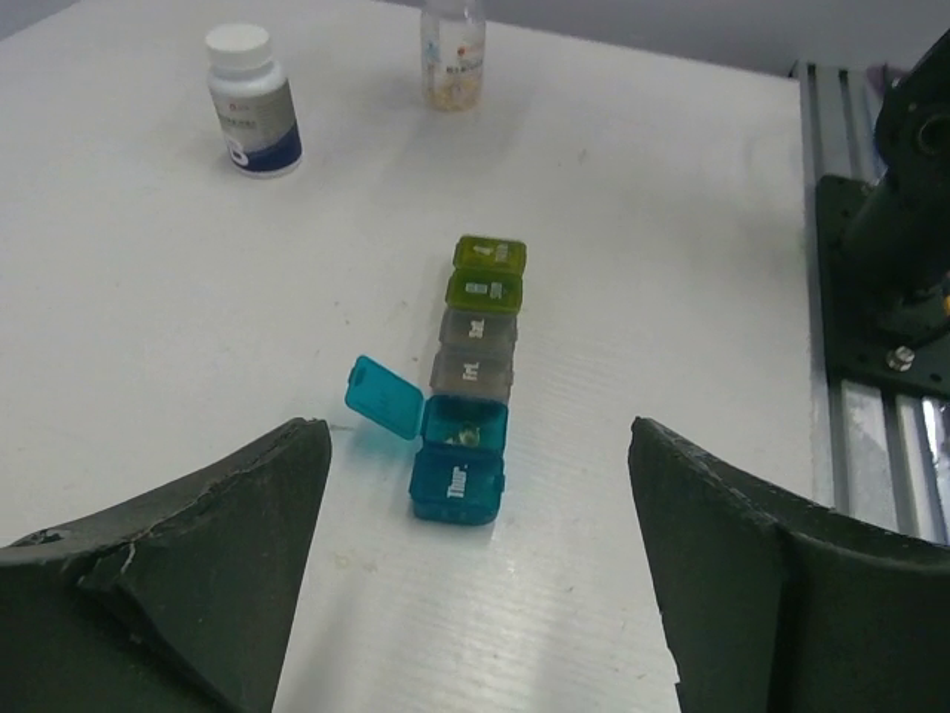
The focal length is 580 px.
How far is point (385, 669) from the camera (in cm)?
22.6
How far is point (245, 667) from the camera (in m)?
0.102
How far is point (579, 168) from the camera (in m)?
0.438
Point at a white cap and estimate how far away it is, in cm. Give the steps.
Position in the image: (235, 45)
Endpoints: (207, 46), (270, 46)
Size in pixels = 270 - 207 = 63 px
Physical size ≈ 3.7 cm
Depth = focal length * physical size / size in pixels = 580 * 3.7 / 63 = 34.1 cm
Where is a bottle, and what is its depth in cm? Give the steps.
Position in the image: (248, 85)
Endpoints: (217, 110), (288, 88)
Size in pixels = sqrt((288 - 217)^2 + (110 - 88)^2) = 74 px
Physical size ≈ 4.8 cm
Depth = focal length * physical size / size in pixels = 580 * 4.8 / 74 = 37.6 cm
